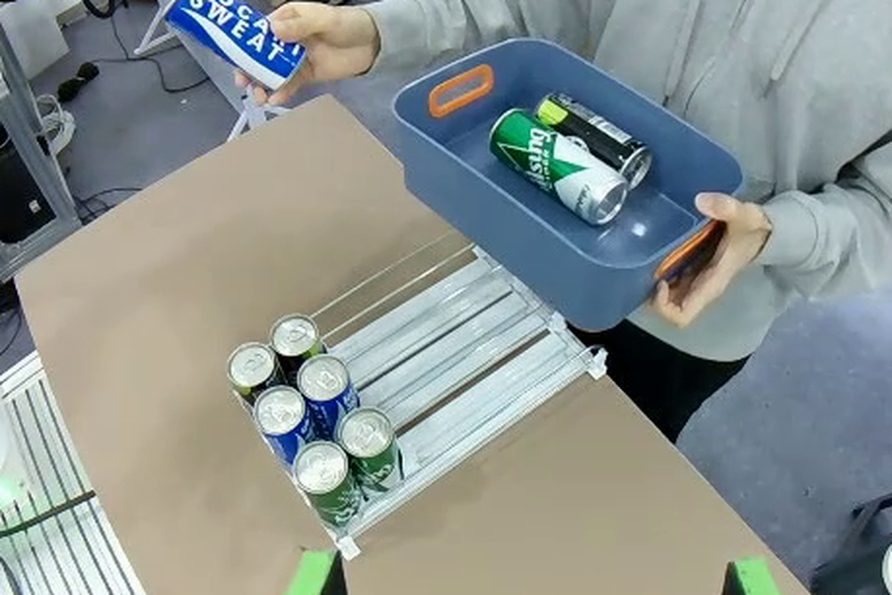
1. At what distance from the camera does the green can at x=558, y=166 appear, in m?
About 0.600 meters from the camera.
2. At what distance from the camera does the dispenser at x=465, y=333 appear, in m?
About 0.861 meters from the camera.
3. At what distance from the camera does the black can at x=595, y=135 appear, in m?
About 0.613 meters from the camera.
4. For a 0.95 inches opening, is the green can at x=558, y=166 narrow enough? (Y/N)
N
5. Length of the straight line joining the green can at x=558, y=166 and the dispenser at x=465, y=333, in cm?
My estimate is 31.0 centimeters.
